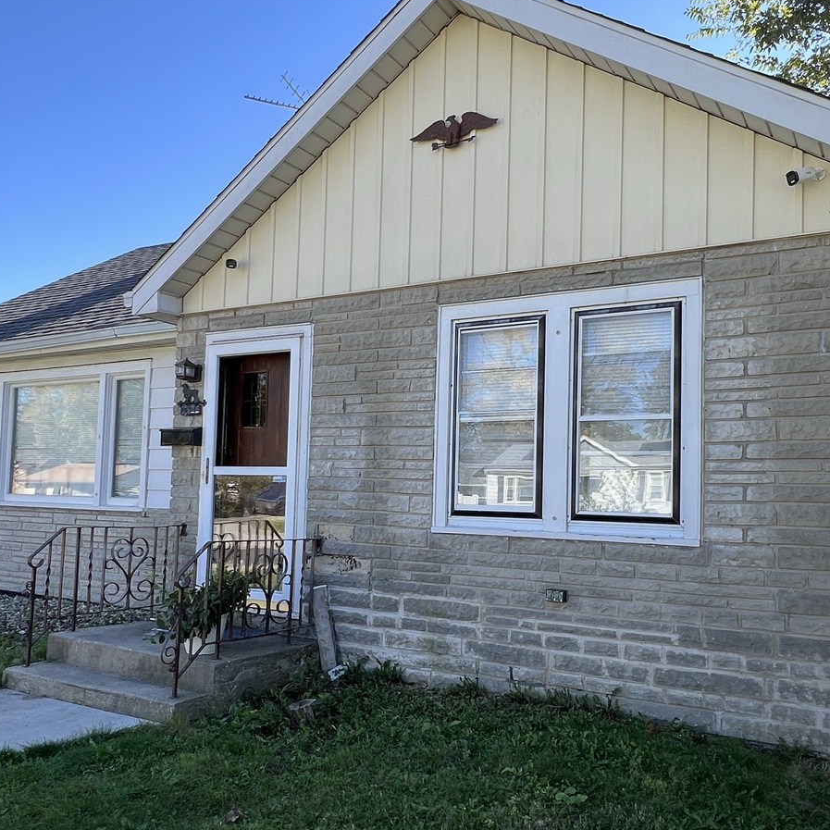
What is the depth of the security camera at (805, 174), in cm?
438.7
